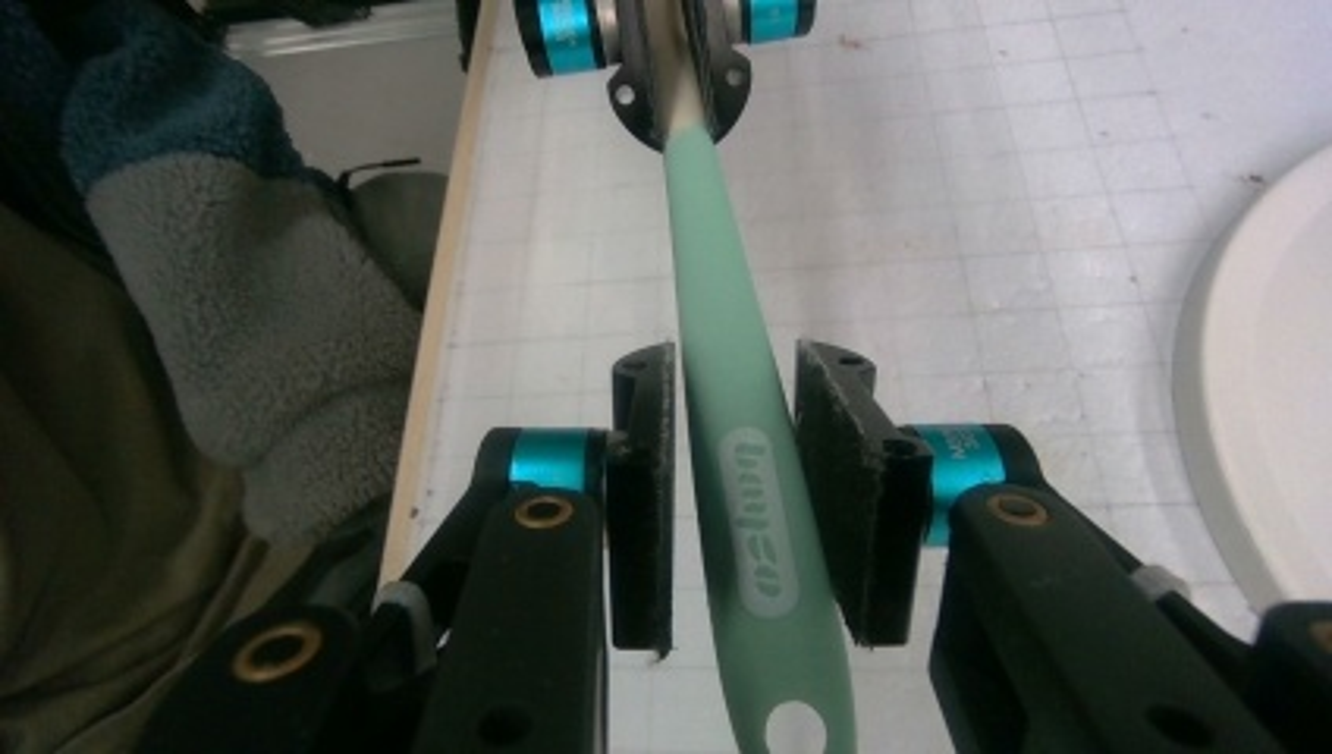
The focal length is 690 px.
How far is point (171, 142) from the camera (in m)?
0.267
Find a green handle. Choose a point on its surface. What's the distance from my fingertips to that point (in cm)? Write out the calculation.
Where the fingertips would meet: pixel (720, 414), depth ≈ 11.2 cm
Green handle: pixel (780, 639), depth ≈ 7.3 cm
Ahead = object depth - fingertip depth = 7.3 - 11.2 = -3.9 cm
Right of the fingertips ≈ 0.3 cm
Down from the fingertips ≈ 2.2 cm
Total distance = √(ahead² + right² + down²) = √((-3.9)² + 0.3² + 2.2²) = 4.5 cm
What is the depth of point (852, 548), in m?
0.074
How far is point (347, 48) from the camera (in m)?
1.323
